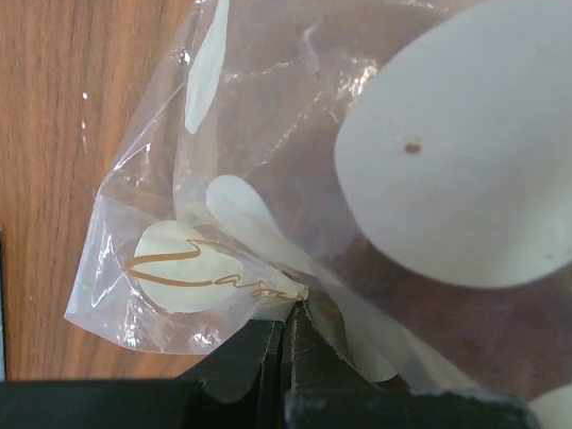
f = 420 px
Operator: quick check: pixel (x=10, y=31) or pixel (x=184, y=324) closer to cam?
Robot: Looks like pixel (x=10, y=31).
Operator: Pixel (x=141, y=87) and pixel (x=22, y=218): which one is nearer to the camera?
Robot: Pixel (x=141, y=87) is the nearer one.
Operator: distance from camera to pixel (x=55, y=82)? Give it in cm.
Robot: 13.2 centimetres from the camera.
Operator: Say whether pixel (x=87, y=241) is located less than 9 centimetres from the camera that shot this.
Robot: No
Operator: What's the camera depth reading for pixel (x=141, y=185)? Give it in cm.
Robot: That's 14.4 centimetres.
